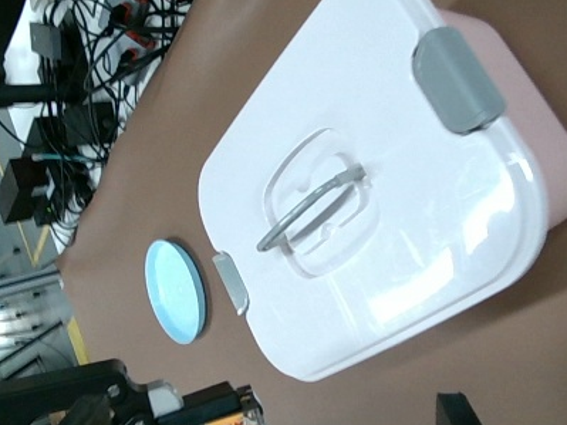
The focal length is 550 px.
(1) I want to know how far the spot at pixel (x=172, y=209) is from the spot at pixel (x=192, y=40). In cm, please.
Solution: 29 centimetres
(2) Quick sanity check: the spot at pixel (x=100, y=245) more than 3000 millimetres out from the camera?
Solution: No
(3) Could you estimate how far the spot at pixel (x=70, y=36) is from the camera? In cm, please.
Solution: 113 centimetres
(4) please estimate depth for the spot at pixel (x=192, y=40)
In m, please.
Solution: 0.80 metres
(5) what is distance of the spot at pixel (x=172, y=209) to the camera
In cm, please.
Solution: 95 centimetres
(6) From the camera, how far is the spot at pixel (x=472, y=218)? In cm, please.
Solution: 33 centimetres
